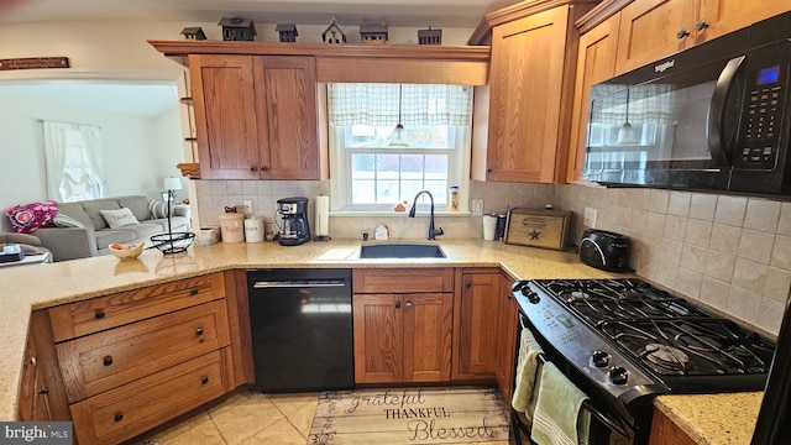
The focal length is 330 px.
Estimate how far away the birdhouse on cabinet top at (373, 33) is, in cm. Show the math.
Edge pixels: (359, 31), (388, 31)
Actual size ≈ 18.4 cm
Size in pixels = 388 − 359 = 29 px
Distance = focal length × actual size / size in pixels = 330 × 18.4 / 29 = 209.4 cm
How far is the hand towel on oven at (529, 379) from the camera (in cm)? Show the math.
Edge pixels: (530, 331), (520, 413)
Actual size ≈ 31.6 cm
Size in pixels = √((530 − 520)² + (413 − 331)²) = 83 px
Distance = focal length × actual size / size in pixels = 330 × 31.6 / 83 = 125.6 cm
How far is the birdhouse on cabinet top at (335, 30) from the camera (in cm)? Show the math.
Edge pixels: (334, 17), (334, 43)
Actual size ≈ 16.4 cm
Size in pixels = 43 − 17 = 26 px
Distance = focal length × actual size / size in pixels = 330 × 16.4 / 26 = 208.2 cm
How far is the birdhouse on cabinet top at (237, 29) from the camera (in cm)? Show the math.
Edge pixels: (218, 25), (255, 25)
Actual size ≈ 22.7 cm
Size in pixels = 255 − 218 = 37 px
Distance = focal length × actual size / size in pixels = 330 × 22.7 / 37 = 202.5 cm
